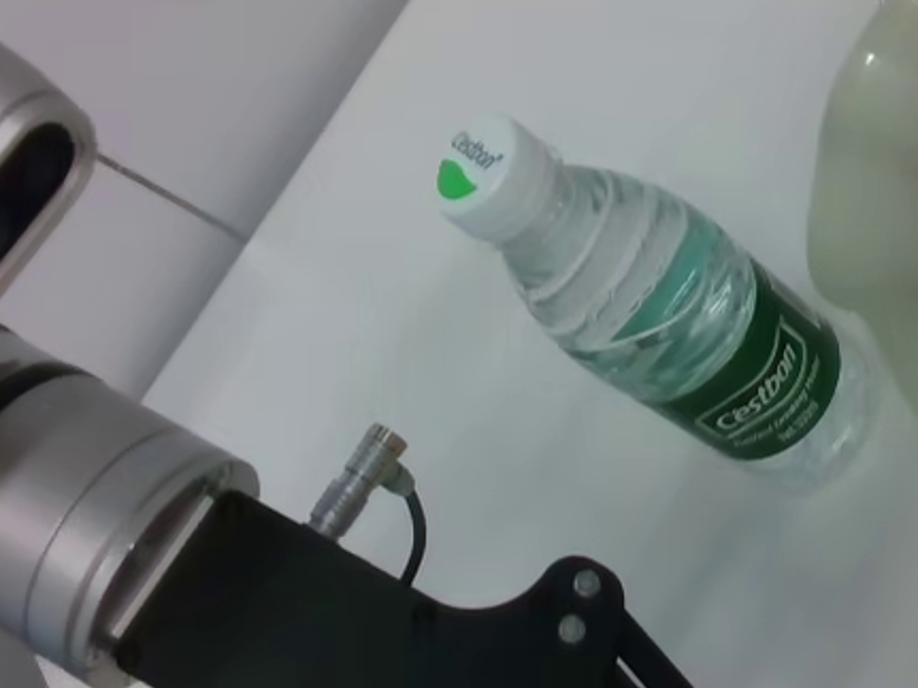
[request] Tell me the width of the bottle near (663, 329) in the real world. I need it in centimeters. Round it.
[reply] 6 cm
